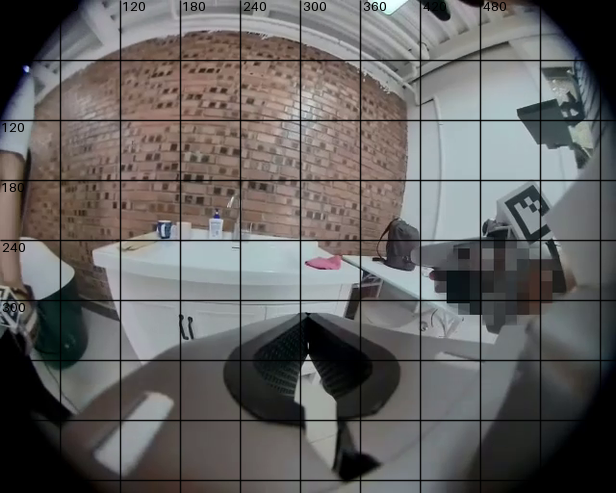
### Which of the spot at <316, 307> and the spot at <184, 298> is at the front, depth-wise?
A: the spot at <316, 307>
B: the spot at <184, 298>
B

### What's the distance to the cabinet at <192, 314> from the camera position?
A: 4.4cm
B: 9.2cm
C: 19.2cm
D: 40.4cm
D

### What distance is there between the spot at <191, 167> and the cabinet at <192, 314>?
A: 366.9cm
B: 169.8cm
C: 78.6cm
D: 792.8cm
C

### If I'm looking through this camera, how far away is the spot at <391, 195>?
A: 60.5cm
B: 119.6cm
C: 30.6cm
B

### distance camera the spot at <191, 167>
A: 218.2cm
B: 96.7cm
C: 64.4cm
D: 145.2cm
C

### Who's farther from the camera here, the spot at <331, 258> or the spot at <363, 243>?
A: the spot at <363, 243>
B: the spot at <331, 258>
A

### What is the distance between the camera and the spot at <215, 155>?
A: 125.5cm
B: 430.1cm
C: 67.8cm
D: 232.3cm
C

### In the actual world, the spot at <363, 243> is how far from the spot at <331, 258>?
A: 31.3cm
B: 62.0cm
B

